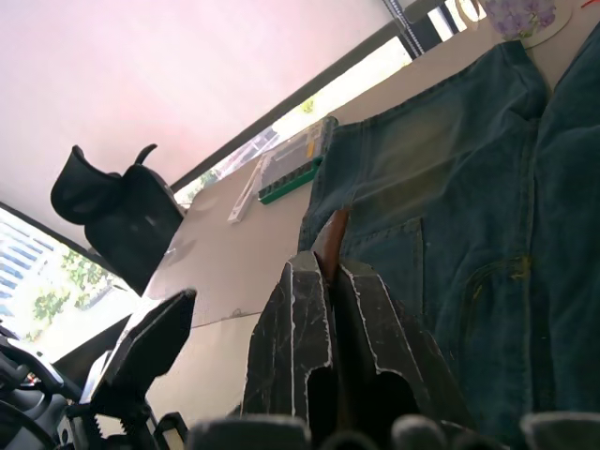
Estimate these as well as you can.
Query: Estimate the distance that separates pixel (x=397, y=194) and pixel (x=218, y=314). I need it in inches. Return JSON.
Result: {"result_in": 10.7}
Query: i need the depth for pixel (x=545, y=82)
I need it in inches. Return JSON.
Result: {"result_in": 12.9}
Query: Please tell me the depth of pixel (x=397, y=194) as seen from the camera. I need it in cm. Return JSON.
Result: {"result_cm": 37.7}
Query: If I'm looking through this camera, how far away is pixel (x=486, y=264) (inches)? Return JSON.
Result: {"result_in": 10.0}
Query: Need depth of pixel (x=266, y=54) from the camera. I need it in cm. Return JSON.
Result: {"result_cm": 78.5}
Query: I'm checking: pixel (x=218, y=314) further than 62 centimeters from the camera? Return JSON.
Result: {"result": false}
